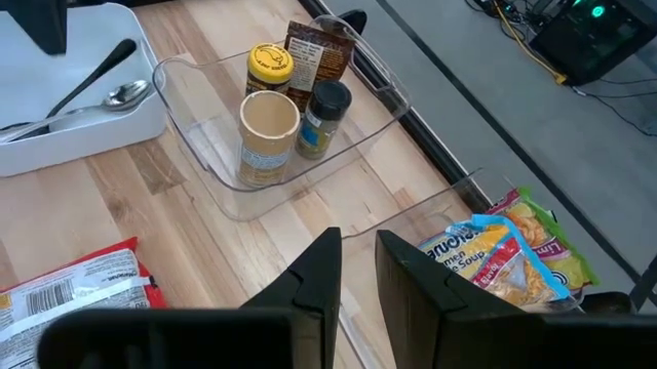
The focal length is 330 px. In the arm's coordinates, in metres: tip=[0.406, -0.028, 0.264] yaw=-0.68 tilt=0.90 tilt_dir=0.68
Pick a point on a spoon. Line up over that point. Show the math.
Spoon: at (128, 95)
Where the gripper would land: (270, 330)
Error right in the picture ≈ -0.190 m
Error up in the picture ≈ 0.241 m
Picture right, in the arm's axes = (cos(yaw), sin(yaw)) = (cos(-0.68), sin(-0.68)) = (0.778, -0.629)
Picture up, in the arm's axes = (-sin(yaw), cos(yaw)) = (0.629, 0.778)
Move = error right * picture right + error up * picture up = -0.190 * (0.778, -0.629) + 0.241 * (0.629, 0.778) = (0.004, 0.307) m
New position = tip + move = (0.406, -0.028) + (0.004, 0.307) = (0.410, 0.279) m
Length of the move = sqrt(0.004^2 + 0.307^2) = 0.307 m
Lined up before moving (within 0.02 m)? 0.307 >= 0.02, so no
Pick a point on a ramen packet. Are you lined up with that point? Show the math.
Ramen packet: at (544, 235)
Where the gripper would land: (270, 330)
Error right in the picture ≈ 0.263 m
Error up in the picture ≈ 0.087 m
Picture right, in the arm's axes = (cos(yaw), sin(yaw)) = (cos(-0.68), sin(-0.68)) = (0.778, -0.629)
Picture up, in the arm's axes = (-sin(yaw), cos(yaw)) = (0.629, 0.778)
Move = error right * picture right + error up * picture up = 0.263 * (0.778, -0.629) + 0.087 * (0.629, 0.778) = (0.259, -0.098) m
New position = tip + move = (0.406, -0.028) + (0.259, -0.098) = (0.665, -0.126) m
Length of the move = sqrt(0.259^2 + (-0.098)^2) = 0.277 m
Lined up (within 0.02 m)? 0.277 >= 0.02, so no
